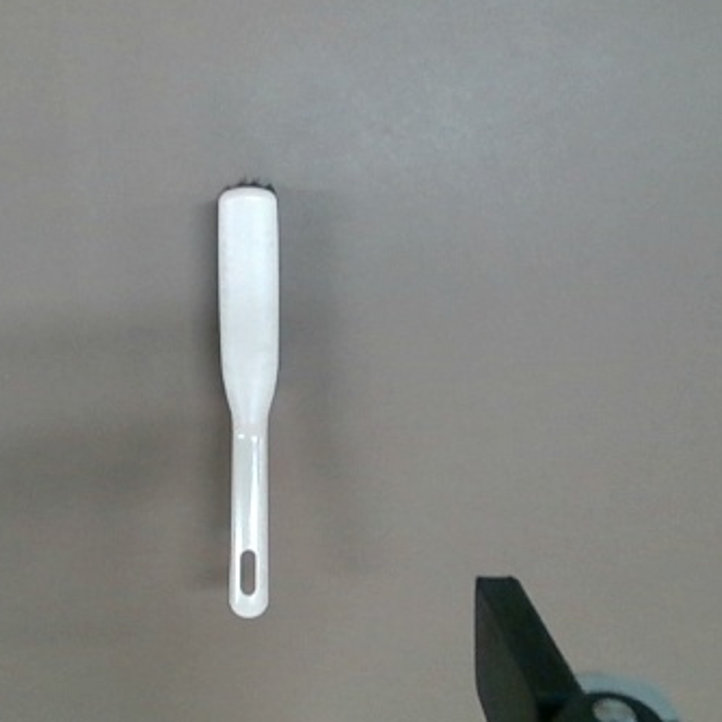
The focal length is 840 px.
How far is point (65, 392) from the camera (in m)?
0.606
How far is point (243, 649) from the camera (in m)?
0.628
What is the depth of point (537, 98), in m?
0.578
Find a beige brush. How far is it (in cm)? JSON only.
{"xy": [249, 370], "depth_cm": 55.6}
